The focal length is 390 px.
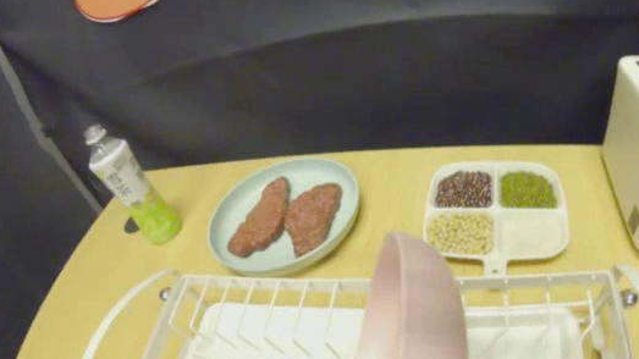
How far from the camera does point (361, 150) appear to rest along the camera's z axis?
2.054 ft

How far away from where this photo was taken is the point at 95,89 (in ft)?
2.303

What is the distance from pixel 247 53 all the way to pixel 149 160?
1.257 ft

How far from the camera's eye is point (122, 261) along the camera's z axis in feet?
1.922

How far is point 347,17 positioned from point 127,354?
60.0cm

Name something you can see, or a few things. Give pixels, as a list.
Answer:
- white dish rack [611, 318]

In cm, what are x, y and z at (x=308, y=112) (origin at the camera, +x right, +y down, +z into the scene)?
(-2.2, -12.8, 65.5)

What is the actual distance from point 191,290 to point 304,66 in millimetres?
405

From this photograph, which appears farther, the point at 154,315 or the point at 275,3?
the point at 275,3

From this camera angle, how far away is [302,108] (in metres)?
0.652

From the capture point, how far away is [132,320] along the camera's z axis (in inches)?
18.40

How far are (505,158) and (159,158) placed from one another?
26.80 inches

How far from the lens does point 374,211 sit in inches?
19.36

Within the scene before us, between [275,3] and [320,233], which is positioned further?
[275,3]

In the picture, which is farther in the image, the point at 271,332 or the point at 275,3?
the point at 275,3

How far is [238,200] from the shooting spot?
582 mm

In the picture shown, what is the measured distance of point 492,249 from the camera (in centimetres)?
36.6

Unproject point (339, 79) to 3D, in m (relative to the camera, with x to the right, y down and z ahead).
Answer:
(0.024, -0.179, 0.601)
